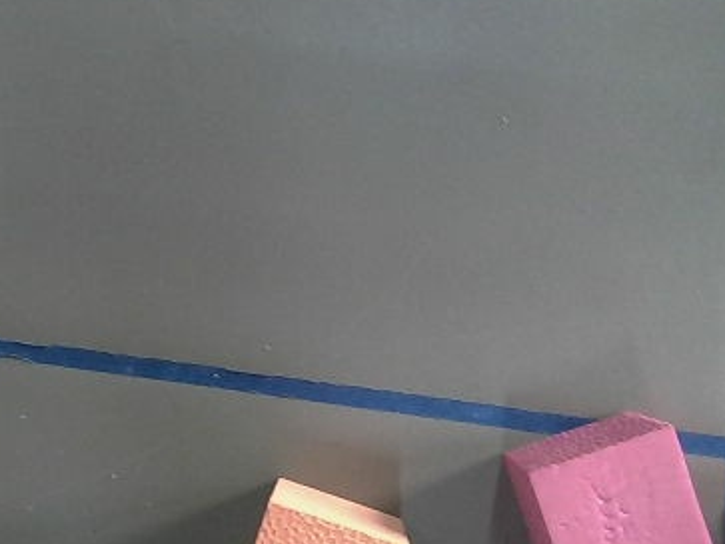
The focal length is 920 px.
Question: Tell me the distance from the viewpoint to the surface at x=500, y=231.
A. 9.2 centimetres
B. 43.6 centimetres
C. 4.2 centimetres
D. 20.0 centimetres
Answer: B. 43.6 centimetres

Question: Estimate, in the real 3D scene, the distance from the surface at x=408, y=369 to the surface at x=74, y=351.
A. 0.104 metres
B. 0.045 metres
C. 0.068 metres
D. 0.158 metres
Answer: D. 0.158 metres

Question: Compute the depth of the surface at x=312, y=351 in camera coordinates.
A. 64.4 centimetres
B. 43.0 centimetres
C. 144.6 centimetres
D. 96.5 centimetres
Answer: B. 43.0 centimetres

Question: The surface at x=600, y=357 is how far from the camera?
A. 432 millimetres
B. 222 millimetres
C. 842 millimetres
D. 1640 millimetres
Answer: A. 432 millimetres

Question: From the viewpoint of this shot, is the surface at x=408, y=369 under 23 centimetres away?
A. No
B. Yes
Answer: A. No

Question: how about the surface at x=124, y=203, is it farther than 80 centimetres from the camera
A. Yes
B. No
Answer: B. No

